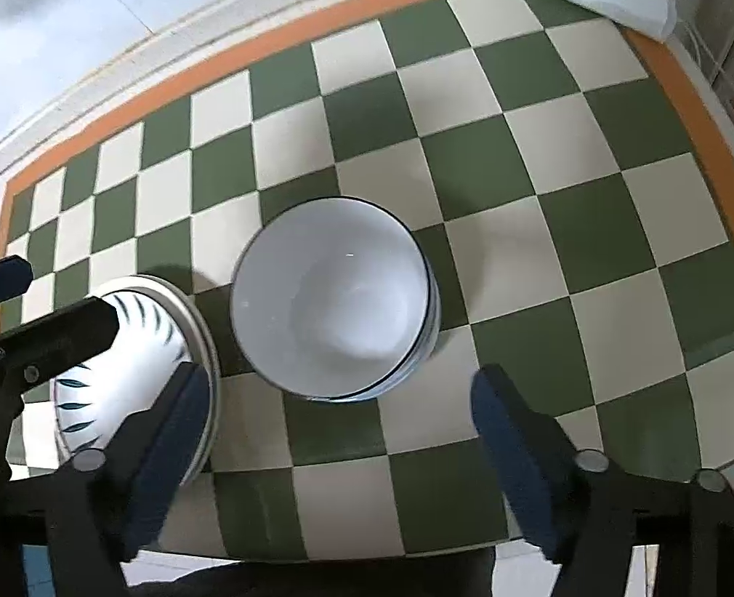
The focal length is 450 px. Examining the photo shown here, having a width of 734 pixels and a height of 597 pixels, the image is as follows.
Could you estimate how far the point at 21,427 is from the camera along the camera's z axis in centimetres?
41.2

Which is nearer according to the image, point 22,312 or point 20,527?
point 20,527

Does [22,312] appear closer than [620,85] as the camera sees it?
No

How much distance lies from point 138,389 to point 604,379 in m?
0.369

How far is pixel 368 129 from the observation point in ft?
1.195

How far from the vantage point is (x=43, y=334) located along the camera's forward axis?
3.68 inches

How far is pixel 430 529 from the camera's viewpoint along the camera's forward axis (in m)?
0.285

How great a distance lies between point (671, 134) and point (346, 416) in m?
0.339

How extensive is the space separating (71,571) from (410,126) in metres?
0.367

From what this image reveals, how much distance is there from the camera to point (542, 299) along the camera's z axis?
0.975ft

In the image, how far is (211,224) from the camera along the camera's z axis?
38.8 centimetres

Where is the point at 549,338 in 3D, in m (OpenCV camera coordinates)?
(0.124, 0.029, 0.290)

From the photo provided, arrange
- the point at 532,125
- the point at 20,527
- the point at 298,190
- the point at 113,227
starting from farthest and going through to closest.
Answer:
the point at 113,227
the point at 298,190
the point at 532,125
the point at 20,527

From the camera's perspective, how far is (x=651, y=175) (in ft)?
0.942

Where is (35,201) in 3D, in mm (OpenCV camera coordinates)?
(-463, -124, 496)

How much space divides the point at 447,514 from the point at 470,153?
0.268 meters

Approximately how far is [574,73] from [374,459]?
1.144 ft

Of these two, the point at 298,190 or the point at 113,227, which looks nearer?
the point at 298,190

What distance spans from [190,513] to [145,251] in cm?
25.3

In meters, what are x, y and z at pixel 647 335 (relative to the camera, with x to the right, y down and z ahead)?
(0.195, 0.031, 0.270)

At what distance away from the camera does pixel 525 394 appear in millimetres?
288

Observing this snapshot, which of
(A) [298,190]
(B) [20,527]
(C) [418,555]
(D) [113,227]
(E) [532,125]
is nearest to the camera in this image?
(B) [20,527]

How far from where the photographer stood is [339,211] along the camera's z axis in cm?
25.3
